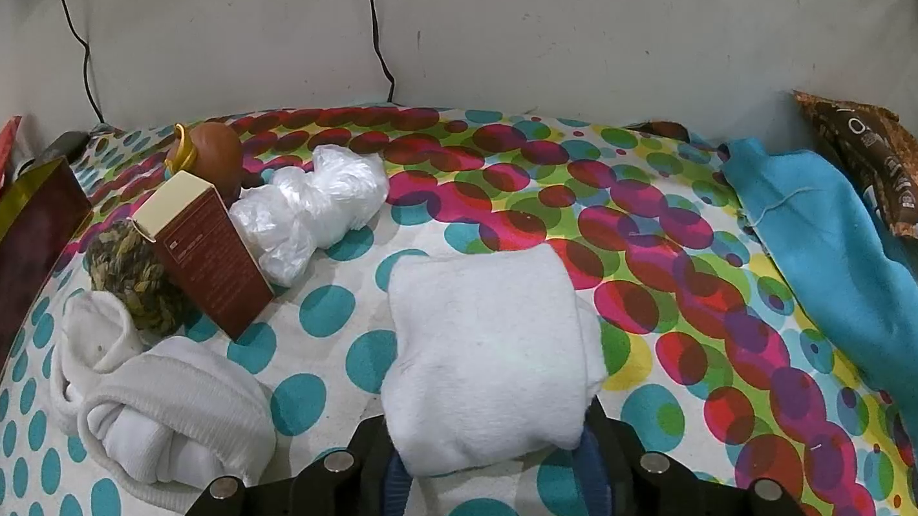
The estimated distance from the blue cloth at (813,224) to the white towel at (497,370) is 18.0 centimeters.
A grasp on the white towel at (497,370) requires a jaw opening of about 5.4 centimeters.
Between the blue cloth at (813,224) and the white towel at (497,370), the more distant from the lens is the blue cloth.
